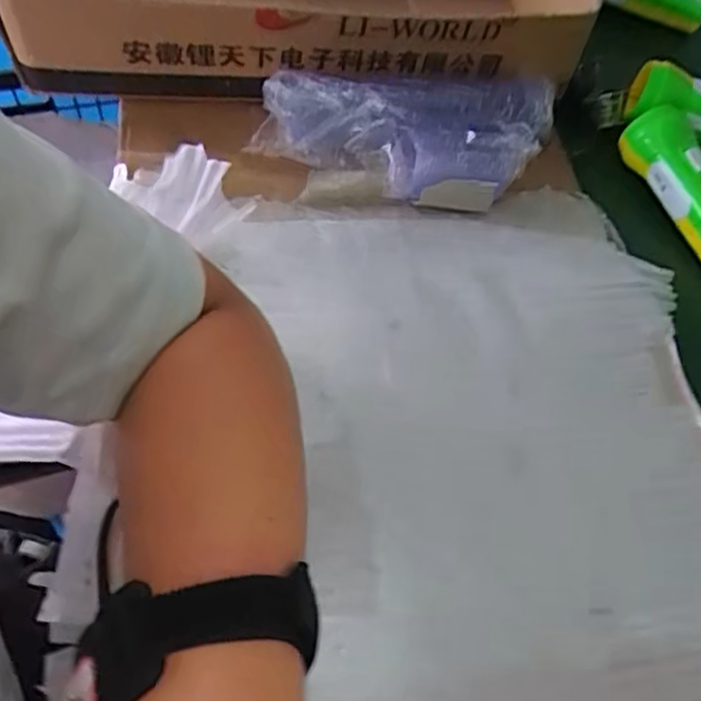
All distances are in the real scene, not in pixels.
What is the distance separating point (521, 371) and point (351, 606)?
164 millimetres

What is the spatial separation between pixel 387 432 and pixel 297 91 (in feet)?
0.78

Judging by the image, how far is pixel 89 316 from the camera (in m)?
0.24

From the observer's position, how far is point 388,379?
0.39 metres

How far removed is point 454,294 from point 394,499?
0.14 meters

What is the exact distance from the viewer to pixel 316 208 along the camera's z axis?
1.478 feet

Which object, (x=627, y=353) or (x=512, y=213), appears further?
(x=512, y=213)

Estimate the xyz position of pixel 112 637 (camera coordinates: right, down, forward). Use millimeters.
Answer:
(-75, 90, 210)

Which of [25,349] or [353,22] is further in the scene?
[353,22]

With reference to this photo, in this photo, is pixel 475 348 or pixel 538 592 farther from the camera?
pixel 475 348

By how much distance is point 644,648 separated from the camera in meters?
0.32

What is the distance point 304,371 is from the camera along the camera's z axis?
1.244 feet

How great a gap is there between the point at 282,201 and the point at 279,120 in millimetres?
53

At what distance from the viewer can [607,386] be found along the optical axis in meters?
0.39

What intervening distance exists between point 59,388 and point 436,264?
0.24 meters

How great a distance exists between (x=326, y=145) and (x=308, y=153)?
0.042ft

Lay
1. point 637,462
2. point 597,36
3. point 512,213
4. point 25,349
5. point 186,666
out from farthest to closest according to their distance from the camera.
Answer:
1. point 597,36
2. point 512,213
3. point 637,462
4. point 25,349
5. point 186,666

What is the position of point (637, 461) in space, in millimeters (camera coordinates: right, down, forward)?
(158, 61, 370)

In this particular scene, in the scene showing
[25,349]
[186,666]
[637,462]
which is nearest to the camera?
[186,666]

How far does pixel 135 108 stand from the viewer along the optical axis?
483mm

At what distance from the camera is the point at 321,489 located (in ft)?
1.16

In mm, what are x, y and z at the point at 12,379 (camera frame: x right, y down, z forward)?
(-120, 10, 238)

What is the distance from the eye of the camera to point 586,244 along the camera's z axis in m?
0.45
